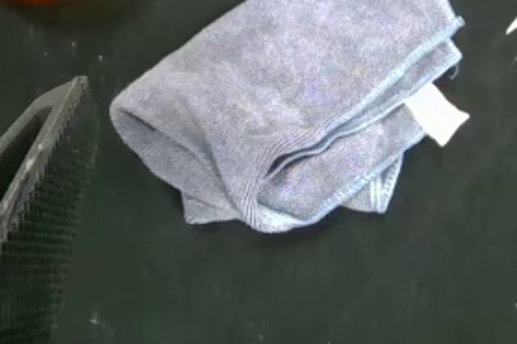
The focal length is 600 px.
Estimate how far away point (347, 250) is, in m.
0.287
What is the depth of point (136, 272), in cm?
24.8
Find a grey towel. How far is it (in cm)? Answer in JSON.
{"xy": [299, 82], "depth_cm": 28.3}
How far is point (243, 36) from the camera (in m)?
0.282
